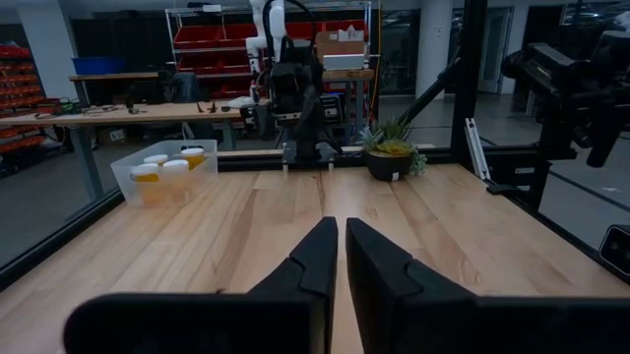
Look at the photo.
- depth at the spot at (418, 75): 458.5 centimeters.
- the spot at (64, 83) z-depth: 360.7 centimeters.
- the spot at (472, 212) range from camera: 52.1 centimeters.
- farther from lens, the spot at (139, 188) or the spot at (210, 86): The spot at (210, 86).
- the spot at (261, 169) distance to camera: 76.3 centimeters.
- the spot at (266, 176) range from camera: 72.1 centimeters.
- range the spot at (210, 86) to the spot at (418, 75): 289.7 centimeters.
